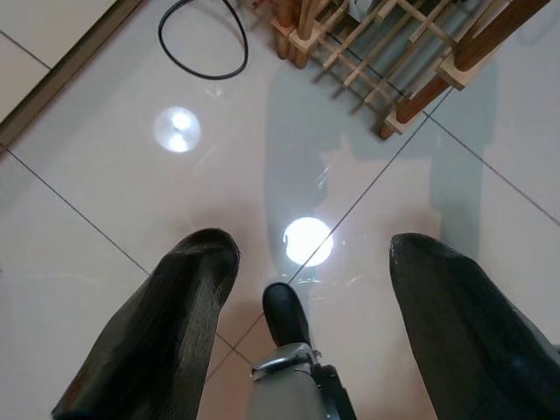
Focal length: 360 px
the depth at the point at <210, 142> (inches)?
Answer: Roughly 27.1 inches from the viewpoint.
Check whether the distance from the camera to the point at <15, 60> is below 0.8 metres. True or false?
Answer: true
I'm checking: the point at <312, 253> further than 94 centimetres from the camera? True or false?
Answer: false
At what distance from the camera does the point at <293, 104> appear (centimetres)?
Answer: The point at <293, 104> sits about 68.9 centimetres away.
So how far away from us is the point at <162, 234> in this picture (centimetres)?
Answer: I'd say 68.6 centimetres.
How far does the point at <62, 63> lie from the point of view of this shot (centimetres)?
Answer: It's about 59.7 centimetres away.
